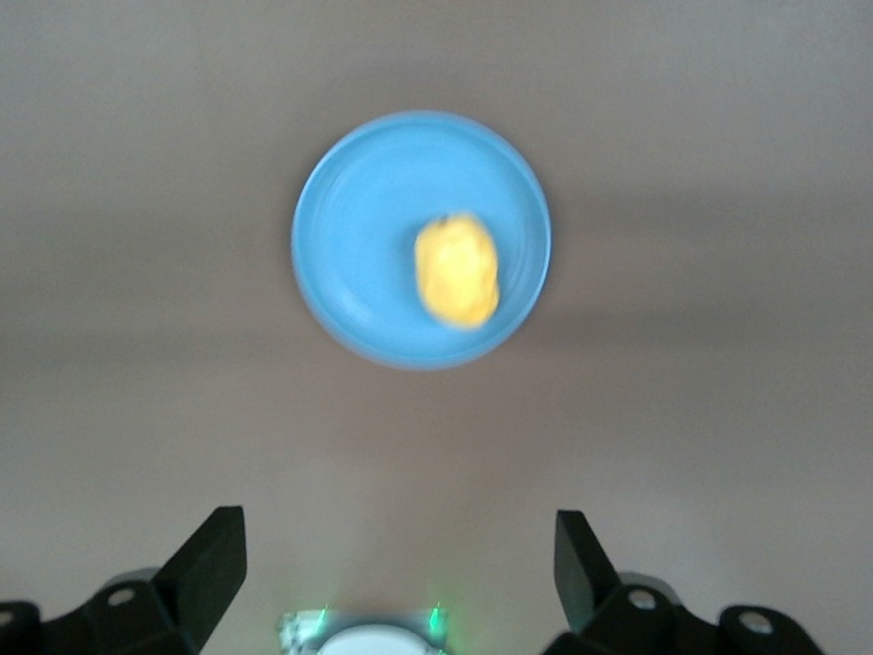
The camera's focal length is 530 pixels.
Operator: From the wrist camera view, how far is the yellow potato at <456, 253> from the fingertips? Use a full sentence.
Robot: From the end effector fingertips to the yellow potato at <456, 253> it is 25.1 centimetres.
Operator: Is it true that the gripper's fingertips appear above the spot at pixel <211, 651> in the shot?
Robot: Yes.
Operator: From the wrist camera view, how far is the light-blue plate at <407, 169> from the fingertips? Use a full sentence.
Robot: From the end effector fingertips to the light-blue plate at <407, 169> it is 29.7 centimetres.
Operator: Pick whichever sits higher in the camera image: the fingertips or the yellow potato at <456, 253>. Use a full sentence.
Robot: The yellow potato at <456, 253> is higher in the camera image.
